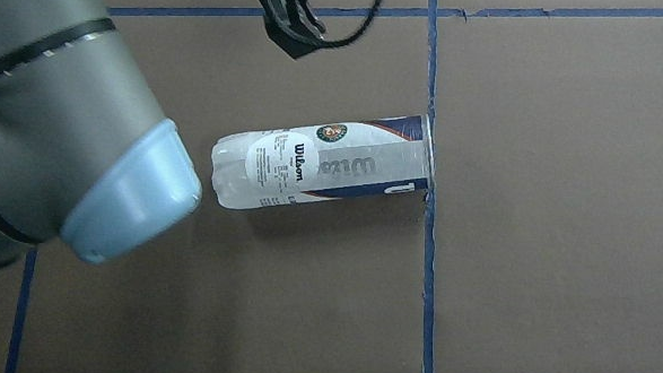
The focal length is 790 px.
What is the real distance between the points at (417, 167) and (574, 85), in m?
0.21
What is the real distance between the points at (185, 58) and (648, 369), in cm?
58.5
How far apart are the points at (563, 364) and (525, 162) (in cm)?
20.5
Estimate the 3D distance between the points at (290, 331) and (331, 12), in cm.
35.0
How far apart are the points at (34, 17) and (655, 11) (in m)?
0.68
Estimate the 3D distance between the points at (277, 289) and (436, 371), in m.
0.18
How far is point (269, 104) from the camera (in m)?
0.85
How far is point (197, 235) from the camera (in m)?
0.81
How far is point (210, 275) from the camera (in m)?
0.79
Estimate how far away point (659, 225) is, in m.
0.82
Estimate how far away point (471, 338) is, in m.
0.77
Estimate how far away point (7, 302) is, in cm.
78.2
